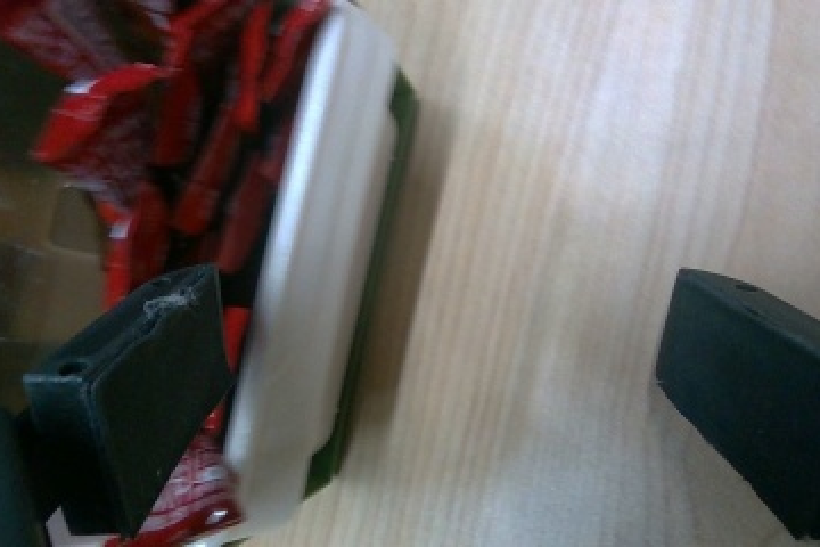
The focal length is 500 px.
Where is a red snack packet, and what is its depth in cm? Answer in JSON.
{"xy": [96, 135], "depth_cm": 8.6}
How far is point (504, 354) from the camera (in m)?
0.138
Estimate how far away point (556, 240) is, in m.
0.132
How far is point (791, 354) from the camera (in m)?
0.064
